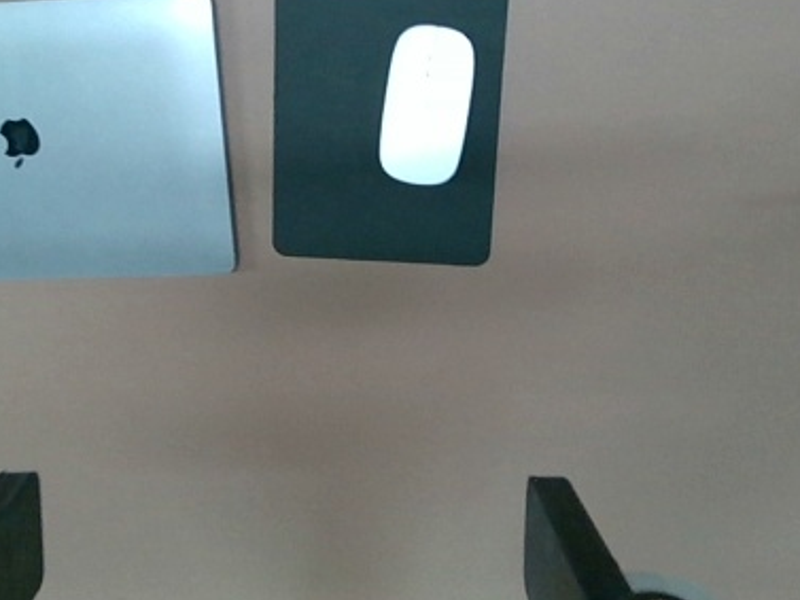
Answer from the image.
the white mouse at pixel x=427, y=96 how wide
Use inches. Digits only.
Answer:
2.4
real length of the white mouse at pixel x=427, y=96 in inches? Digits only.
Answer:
4.5
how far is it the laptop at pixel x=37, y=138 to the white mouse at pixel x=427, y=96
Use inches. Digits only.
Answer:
11.5
